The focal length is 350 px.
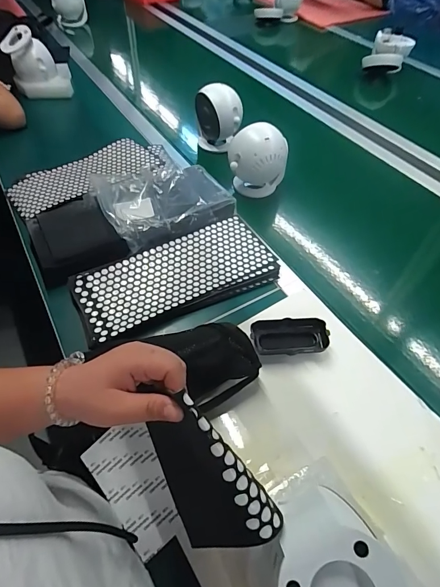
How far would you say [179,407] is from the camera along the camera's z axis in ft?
0.859

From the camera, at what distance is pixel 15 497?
0.208m

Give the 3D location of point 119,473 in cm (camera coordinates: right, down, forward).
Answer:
(-11.7, 20.9, 41.1)

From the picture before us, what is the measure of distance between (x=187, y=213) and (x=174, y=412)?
1.440 ft

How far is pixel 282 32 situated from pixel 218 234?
1.283 meters

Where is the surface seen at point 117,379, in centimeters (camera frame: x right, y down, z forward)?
(-7.8, 6.6, 27.1)

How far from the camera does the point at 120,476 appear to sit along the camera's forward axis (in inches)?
16.15

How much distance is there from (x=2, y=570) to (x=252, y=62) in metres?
1.368

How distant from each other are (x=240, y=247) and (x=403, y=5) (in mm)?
2461

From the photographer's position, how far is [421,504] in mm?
399

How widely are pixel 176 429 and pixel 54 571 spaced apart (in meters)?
0.106

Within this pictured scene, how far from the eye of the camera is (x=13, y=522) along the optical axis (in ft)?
0.642

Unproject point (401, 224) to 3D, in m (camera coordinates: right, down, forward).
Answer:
(0.476, -0.181, 0.930)

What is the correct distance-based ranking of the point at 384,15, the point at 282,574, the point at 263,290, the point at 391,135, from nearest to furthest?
the point at 282,574, the point at 263,290, the point at 391,135, the point at 384,15

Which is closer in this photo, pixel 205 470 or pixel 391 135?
pixel 205 470

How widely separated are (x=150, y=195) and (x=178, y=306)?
9.37 inches

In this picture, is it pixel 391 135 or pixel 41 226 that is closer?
pixel 41 226

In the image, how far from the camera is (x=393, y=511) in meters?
0.396

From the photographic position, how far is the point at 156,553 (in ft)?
1.229

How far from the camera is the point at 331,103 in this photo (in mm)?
984

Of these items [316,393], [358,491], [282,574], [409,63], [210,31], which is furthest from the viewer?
[210,31]

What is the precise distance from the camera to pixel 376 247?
1.023m

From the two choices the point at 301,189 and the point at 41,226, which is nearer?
the point at 41,226
